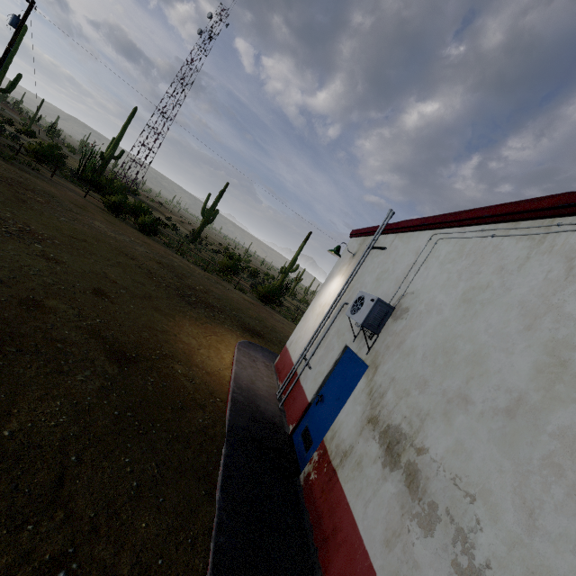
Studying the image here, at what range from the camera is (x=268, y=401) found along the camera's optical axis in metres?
6.73

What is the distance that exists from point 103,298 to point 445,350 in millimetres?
7198

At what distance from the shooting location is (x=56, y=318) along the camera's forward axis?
510 cm

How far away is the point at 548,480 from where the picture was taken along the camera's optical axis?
6.68 ft

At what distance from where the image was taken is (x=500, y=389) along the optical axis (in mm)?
2652

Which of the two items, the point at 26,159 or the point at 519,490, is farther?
the point at 26,159

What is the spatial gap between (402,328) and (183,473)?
361 cm

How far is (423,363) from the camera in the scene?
12.0 ft

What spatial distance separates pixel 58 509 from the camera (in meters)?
2.54

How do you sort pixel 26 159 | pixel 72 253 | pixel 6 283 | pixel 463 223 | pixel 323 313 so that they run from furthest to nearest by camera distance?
pixel 26 159, pixel 72 253, pixel 323 313, pixel 6 283, pixel 463 223

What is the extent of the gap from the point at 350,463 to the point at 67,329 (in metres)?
5.03

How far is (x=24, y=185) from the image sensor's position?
13367 millimetres

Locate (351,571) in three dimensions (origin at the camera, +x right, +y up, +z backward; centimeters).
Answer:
(66, -297, -302)

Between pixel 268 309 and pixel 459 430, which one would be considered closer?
pixel 459 430

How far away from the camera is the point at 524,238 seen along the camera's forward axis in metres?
3.31

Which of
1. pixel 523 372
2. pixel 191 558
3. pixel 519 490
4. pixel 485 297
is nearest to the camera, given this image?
pixel 519 490

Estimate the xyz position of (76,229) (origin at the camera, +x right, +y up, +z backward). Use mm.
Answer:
(-8153, 2268, -11078)

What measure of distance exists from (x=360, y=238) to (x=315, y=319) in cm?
269

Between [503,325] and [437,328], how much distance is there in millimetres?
853

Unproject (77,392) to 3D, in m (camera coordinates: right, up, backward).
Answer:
(-2.79, -1.39, -3.83)

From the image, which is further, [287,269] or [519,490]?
[287,269]

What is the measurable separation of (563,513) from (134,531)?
344 cm

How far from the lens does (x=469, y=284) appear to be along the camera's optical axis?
12.1 ft
